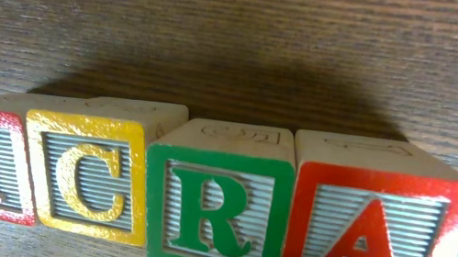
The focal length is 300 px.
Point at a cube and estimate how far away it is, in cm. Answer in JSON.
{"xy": [221, 162], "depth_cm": 6.0}
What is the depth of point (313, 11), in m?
0.075
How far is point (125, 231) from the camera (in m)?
0.071
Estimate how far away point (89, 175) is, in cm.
6.9
